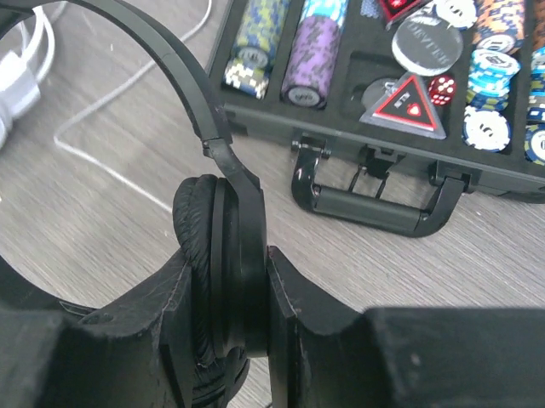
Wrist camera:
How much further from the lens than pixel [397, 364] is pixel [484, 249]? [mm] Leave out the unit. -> 317
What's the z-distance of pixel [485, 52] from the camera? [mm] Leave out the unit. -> 348
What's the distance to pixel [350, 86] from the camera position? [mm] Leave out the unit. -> 335
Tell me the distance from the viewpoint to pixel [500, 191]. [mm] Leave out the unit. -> 345
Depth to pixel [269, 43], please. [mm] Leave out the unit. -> 315
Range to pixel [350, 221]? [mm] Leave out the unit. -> 332
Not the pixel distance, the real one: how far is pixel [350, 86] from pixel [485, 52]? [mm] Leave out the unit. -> 127
